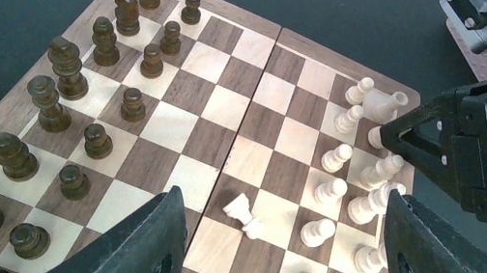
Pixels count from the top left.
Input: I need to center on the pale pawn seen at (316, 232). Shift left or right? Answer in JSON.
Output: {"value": "right"}
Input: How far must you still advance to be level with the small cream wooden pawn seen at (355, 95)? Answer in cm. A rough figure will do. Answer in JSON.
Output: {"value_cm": 21}
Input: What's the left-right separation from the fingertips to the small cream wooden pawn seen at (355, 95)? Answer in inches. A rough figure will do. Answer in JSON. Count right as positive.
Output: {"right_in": 2}
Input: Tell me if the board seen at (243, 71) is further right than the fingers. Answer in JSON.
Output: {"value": false}
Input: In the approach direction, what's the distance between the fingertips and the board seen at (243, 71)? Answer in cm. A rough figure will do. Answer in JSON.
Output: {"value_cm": 20}
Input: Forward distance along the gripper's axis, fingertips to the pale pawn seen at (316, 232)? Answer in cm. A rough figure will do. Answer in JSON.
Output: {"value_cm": 10}
